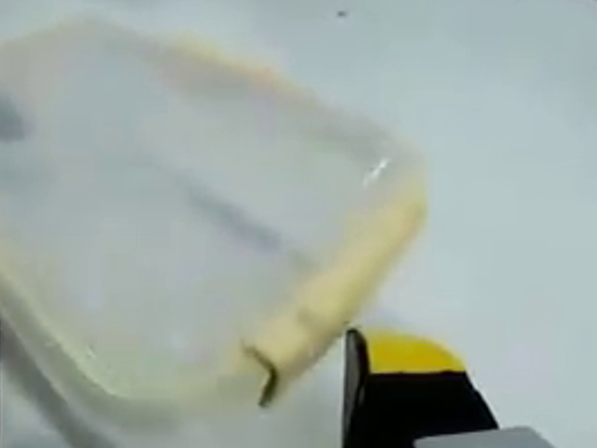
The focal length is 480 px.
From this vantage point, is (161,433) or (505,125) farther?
(505,125)

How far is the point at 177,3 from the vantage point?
0.451 metres

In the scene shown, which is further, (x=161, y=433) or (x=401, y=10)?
(x=401, y=10)

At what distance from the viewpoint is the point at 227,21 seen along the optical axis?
411mm

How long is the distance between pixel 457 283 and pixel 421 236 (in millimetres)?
30

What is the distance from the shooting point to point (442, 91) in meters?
0.328

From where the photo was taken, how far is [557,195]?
0.245 m

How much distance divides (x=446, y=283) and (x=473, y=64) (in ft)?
0.840

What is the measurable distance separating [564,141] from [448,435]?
281mm

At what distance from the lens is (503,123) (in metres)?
0.301

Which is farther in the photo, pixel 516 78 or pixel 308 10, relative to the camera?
pixel 308 10

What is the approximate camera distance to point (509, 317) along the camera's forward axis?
0.182 m

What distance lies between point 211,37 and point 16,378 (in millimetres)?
320

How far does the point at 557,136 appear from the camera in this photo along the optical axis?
0.295 metres

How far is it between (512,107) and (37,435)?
1.112ft

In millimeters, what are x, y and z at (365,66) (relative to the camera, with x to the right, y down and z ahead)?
(54, -115, 349)

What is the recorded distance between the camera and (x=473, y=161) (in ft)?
0.863

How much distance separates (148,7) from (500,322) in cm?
42.9

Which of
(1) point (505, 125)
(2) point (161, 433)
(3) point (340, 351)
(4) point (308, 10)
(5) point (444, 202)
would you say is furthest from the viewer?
(4) point (308, 10)

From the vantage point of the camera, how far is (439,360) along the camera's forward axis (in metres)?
0.097

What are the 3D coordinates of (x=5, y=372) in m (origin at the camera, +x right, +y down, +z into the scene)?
(-0.093, 0.055, 0.136)

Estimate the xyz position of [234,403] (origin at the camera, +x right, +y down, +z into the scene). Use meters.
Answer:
(-0.017, 0.057, 0.145)

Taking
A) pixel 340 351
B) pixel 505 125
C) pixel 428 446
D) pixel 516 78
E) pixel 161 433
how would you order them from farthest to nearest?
1. pixel 516 78
2. pixel 505 125
3. pixel 340 351
4. pixel 161 433
5. pixel 428 446
